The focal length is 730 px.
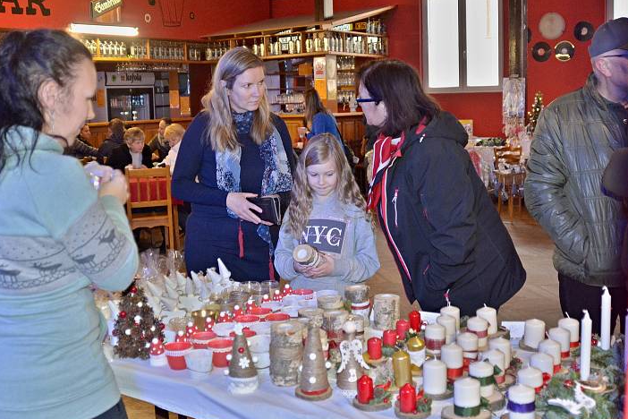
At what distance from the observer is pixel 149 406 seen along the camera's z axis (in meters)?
3.74

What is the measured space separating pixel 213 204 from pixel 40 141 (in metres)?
1.66

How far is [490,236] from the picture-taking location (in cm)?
245

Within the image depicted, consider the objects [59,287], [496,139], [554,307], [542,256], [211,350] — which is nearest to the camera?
[59,287]

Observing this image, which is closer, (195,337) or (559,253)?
(195,337)

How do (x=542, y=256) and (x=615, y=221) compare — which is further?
(x=542, y=256)

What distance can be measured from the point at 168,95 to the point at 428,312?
1122 centimetres

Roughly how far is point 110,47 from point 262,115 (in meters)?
9.05

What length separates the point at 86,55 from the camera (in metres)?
1.39

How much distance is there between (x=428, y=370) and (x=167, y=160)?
6.42 meters

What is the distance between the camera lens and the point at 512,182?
8770 millimetres

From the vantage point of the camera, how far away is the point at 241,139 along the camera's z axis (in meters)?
3.01

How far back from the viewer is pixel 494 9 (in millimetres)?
12089

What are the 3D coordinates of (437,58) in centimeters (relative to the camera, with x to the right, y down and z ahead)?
(217, -265, 1283)

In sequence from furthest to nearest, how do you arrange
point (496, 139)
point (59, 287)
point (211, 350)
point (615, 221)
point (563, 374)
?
point (496, 139)
point (615, 221)
point (211, 350)
point (563, 374)
point (59, 287)

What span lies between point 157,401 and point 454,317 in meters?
0.89

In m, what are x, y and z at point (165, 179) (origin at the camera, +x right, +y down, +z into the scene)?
(-1.43, -0.29, 7.05)

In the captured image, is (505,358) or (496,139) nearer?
(505,358)

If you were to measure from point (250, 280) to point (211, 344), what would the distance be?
0.90m

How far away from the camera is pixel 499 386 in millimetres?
1805

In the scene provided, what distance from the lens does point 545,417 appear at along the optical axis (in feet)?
5.34

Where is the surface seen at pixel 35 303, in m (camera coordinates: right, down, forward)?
(-0.52, 0.18, 1.36)

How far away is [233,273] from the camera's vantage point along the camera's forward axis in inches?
121
